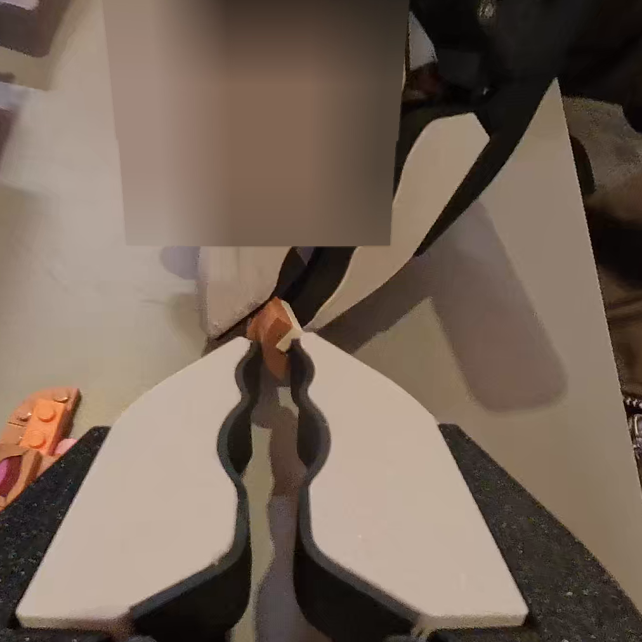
- In this image, which is closer: the point at <193, 531> or the point at <272, 524>? Answer in a sentence.
- The nearer one is the point at <193, 531>.
- Give the depth of the point at <533, 593> relative to the camera. Report lengths in millimetres. Tell me briefly.
- Maybe 65 mm.
- Order the point at <28, 279> and the point at <98, 479> by distance to the camera: which is closest? Tell me briefly.
- The point at <98, 479>, it seems.
- In this picture, how far from the camera is the point at <135, 472>, in millimetres? Answer in a sentence.
- The point at <135, 472> sits about 79 mm away.
- Depth estimate for the point at <544, 638>, please. Report lengths in millimetres. Tell me briefly.
- Somewhere near 60 mm.
